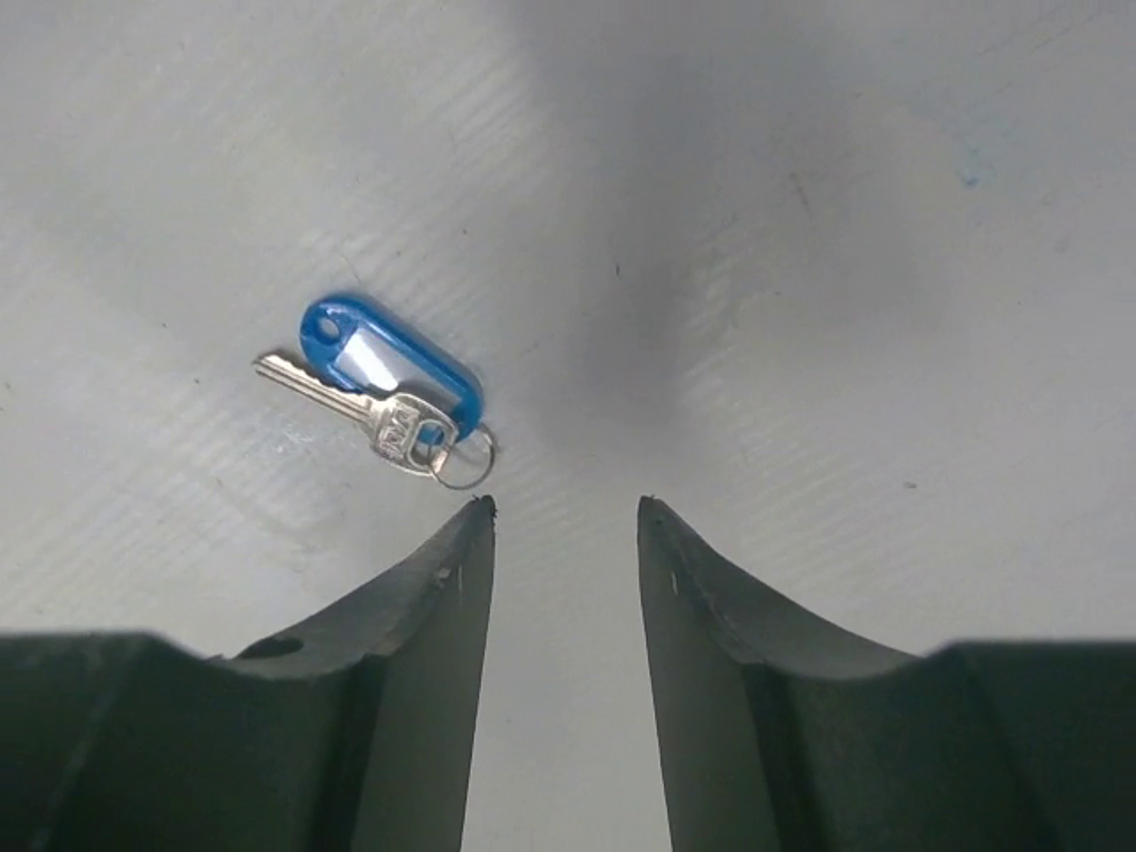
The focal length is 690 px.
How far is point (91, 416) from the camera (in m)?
0.180
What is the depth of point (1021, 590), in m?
0.200
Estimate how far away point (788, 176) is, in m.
0.151
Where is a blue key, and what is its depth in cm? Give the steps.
Pixel: (357, 345)
Edge pixels: (302, 318), (481, 408)
Apparent size = √((481 − 302)² + (408 − 318)²) = 200 px
Actual size ≈ 4.8 cm
Distance from the camera = focal length × actual size ÷ apparent size = 690 × 4.8 ÷ 200 = 16.6 cm
